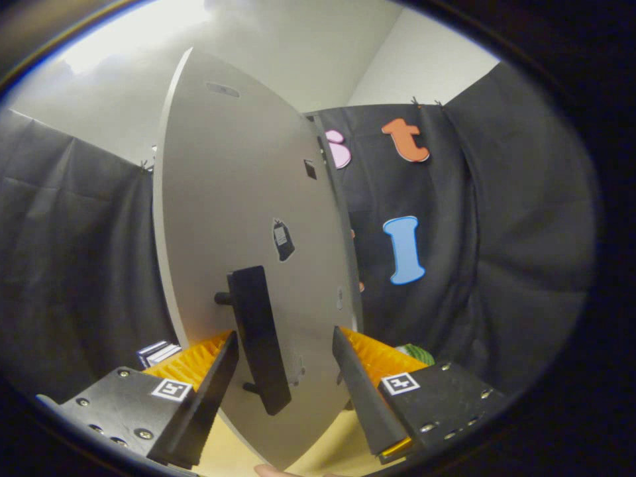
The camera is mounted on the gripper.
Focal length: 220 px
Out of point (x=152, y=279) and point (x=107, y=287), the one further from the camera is point (x=152, y=279).
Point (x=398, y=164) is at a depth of 86.1 cm.
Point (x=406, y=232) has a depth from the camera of 86.9 cm.
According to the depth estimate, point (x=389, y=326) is 89.4 cm from the camera.
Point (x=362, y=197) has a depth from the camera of 90.1 cm.
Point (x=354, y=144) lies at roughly 89.5 cm from the camera.
